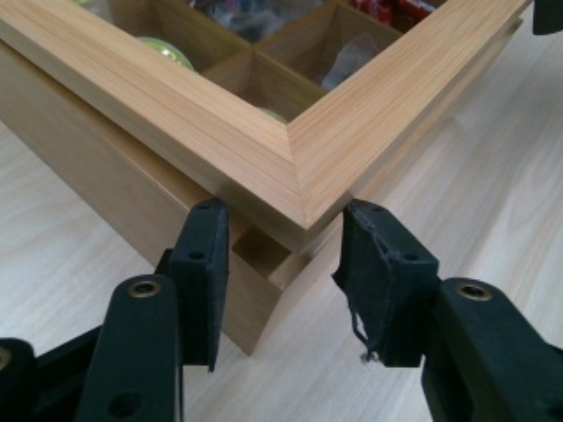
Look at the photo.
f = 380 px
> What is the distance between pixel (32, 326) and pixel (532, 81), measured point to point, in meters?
0.395 meters.
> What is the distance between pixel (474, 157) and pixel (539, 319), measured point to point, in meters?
0.111 meters.
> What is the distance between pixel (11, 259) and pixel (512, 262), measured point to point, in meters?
0.261 meters.
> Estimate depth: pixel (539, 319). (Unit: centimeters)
20.4 centimeters.
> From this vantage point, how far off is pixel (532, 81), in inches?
13.1 inches.
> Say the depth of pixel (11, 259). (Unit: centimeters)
16.9 centimeters.
